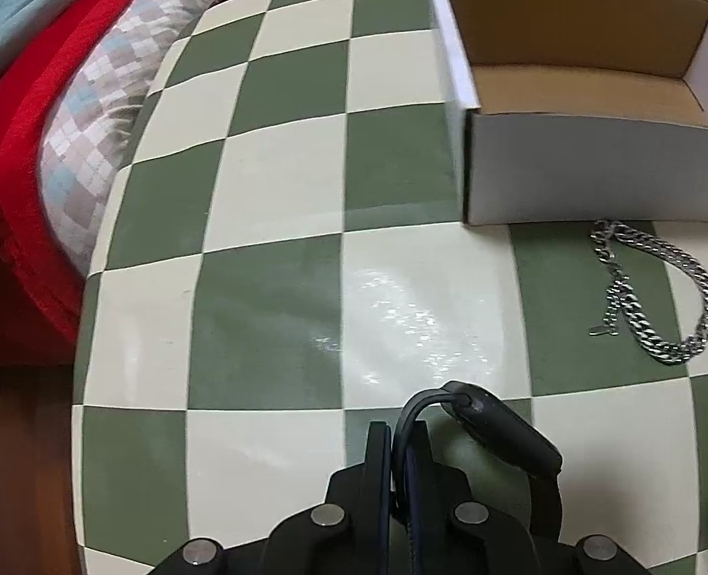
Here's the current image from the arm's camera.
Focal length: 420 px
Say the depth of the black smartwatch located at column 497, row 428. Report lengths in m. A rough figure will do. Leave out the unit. 0.10
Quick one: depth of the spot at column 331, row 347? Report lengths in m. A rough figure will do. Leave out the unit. 0.17
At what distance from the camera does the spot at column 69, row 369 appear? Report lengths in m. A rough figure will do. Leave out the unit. 0.75
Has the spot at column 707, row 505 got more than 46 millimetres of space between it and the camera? yes
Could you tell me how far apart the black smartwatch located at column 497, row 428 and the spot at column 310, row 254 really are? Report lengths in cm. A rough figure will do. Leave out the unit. 12
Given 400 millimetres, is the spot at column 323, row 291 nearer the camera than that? yes
